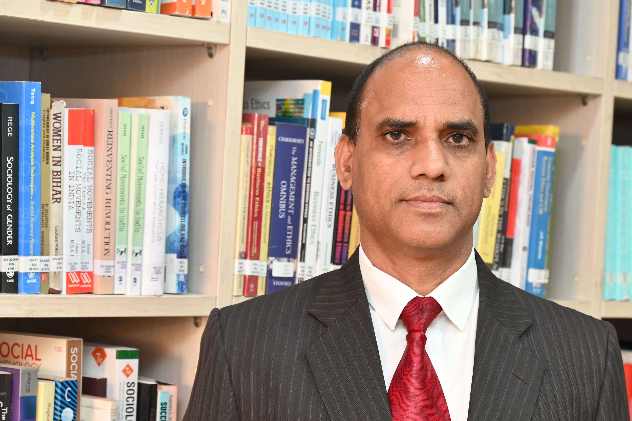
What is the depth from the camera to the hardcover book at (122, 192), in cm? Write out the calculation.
Edge pixels: (124, 112), (119, 294)
Actual size parallel to the image plane ≈ 22.1 cm
Size in pixels = sqrt((124 - 119)^2 + (294 - 112)^2) = 182 px
Focal length ≈ 1850 px
Distance from the camera = focal length * actual size / size in pixels = 1850 * 22.1 / 182 = 224.6 cm
